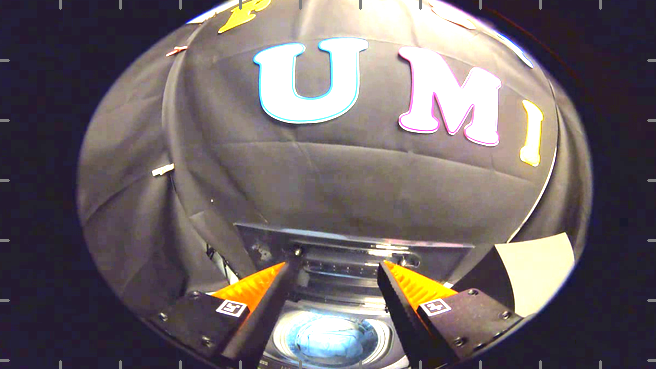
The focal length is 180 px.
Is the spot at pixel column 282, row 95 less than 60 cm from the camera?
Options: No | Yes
Yes
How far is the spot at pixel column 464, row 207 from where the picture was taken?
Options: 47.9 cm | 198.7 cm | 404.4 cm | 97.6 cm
47.9 cm
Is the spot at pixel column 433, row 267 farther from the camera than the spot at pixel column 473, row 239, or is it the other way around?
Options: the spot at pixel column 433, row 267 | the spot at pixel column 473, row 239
the spot at pixel column 473, row 239
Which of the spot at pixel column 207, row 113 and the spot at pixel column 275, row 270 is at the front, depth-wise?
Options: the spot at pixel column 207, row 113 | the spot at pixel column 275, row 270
the spot at pixel column 275, row 270
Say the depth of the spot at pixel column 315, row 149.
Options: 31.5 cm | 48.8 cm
48.8 cm
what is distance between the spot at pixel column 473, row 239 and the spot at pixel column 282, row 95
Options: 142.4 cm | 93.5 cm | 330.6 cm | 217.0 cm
93.5 cm
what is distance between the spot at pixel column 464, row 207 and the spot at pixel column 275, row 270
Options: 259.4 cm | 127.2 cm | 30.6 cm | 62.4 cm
62.4 cm
